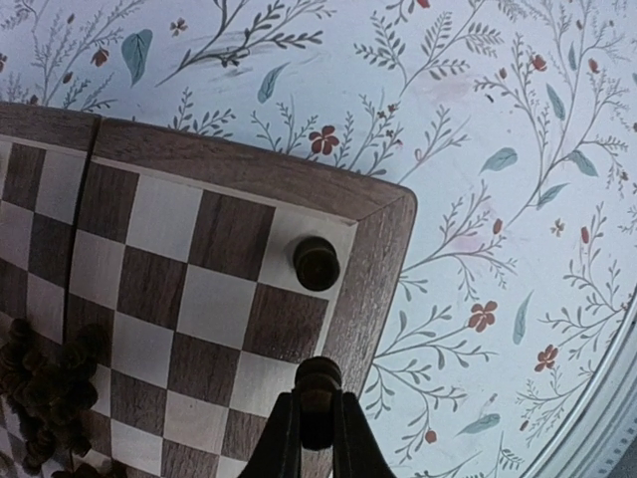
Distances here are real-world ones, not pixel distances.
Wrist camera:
Straight-line distance, the spot at (303, 222) to the spot at (357, 384): 7.4 cm.
The straight-line distance between the spot at (259, 260) and the spot at (536, 101) is 17.6 cm.
The direct distance between the spot at (378, 60) and the spot at (399, 148) works out to 4.7 cm.
